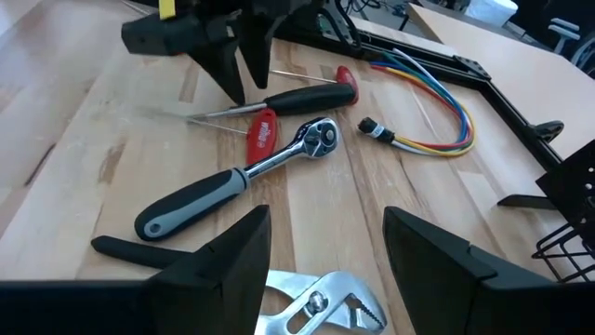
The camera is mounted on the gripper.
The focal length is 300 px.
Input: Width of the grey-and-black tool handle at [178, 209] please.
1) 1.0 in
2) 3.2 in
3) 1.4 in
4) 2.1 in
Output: 1) 1.0 in
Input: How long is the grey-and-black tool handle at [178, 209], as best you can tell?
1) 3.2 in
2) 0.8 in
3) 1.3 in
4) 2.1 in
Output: 1) 3.2 in
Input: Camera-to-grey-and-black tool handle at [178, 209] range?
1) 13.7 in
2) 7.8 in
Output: 2) 7.8 in
